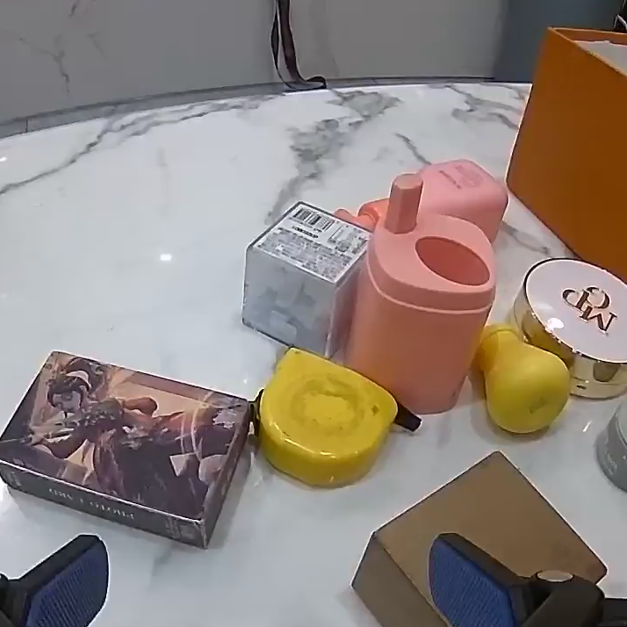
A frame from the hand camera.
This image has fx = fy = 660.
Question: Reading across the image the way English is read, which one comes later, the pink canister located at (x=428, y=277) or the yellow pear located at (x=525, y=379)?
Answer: the yellow pear

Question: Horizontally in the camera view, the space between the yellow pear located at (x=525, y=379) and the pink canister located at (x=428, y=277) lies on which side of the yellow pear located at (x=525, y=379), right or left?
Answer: left

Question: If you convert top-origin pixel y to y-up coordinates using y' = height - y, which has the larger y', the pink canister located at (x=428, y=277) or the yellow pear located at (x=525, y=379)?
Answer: the pink canister

